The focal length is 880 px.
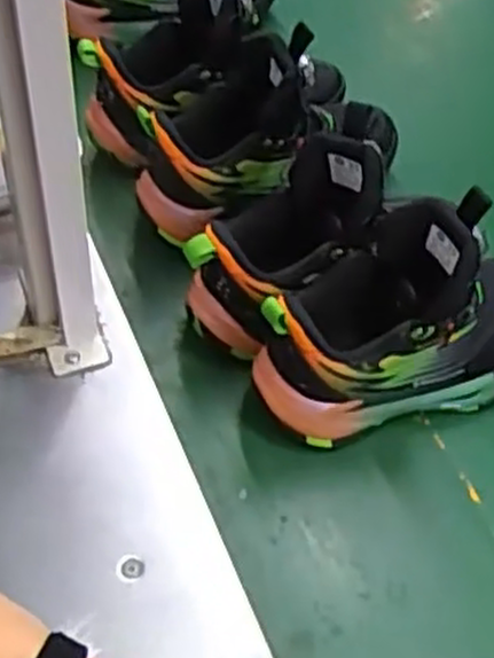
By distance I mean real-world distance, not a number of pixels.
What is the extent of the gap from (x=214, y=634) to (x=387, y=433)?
0.655 feet

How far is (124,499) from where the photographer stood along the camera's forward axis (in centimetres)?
55.7

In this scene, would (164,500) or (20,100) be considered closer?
(20,100)

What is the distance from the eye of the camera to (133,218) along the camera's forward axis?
2.438ft

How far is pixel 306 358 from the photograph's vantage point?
0.56 meters

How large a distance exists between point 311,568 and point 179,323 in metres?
0.21

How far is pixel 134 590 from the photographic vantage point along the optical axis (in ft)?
1.70

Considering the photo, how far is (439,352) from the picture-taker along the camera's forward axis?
1.972ft

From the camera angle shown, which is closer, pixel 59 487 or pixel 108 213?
pixel 59 487

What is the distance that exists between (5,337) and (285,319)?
0.666ft

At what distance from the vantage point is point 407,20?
99.8 centimetres

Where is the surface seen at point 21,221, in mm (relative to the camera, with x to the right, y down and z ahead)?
(-146, -69, 562)

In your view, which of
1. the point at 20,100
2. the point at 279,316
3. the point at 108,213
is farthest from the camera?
the point at 108,213

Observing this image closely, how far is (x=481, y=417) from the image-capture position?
65.0cm

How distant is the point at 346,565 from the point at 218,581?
0.09 m

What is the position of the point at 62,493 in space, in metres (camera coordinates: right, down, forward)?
(-0.117, 0.103, 0.556)

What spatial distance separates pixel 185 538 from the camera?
1.776 feet

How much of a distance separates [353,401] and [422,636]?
0.488ft

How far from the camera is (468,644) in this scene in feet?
1.80

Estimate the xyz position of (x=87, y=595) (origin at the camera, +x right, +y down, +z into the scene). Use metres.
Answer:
(-0.093, 0.154, 0.514)

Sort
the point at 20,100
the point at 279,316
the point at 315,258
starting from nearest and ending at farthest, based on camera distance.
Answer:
the point at 20,100 < the point at 279,316 < the point at 315,258

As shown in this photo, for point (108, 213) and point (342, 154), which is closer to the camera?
point (342, 154)

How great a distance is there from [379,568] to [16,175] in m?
0.34
